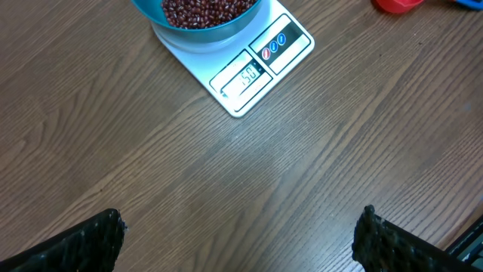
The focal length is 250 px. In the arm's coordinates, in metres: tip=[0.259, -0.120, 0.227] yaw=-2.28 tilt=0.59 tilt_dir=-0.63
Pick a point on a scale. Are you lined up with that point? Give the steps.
Scale: pixel (238, 65)
Going straight down, the gripper lands at: (250, 184)
Gap right in the image ≈ -0.016 m
Gap up in the image ≈ 0.157 m
Image right, in the arm's axes = (cos(yaw), sin(yaw)) = (cos(-2.28), sin(-2.28)) = (-0.651, -0.759)
Image up, in the arm's axes = (-sin(yaw), cos(yaw)) = (0.759, -0.651)
Move = gap right · image right + gap up · image up = -0.016 · (-0.651, -0.759) + 0.157 · (0.759, -0.651) = (0.130, -0.090) m
Target = tip + move = (0.259, -0.120) + (0.130, -0.090) = (0.389, -0.210) m
Length of the move = √(0.130² + (-0.090)²) = 0.158 m
Lined up (within 0.02 m)? 0.158 ≥ 0.02, so no
